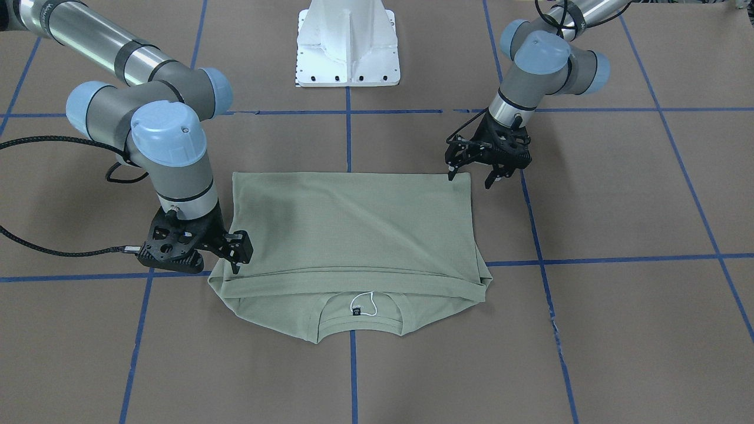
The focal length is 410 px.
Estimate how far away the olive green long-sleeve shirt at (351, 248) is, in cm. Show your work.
Physical size ~ 32.7 cm
Endpoints: (351, 172), (351, 323)
Size in the image = 323 - 172 = 151 px
Depth = focal length * physical size / size in the image = 410 * 32.7 / 151 = 88.8 cm
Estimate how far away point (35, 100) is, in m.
0.967
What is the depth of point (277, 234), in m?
0.845
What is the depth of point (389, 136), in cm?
97.7
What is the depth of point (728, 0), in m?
1.207
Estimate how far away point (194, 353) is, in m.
0.754
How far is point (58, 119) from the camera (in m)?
0.957
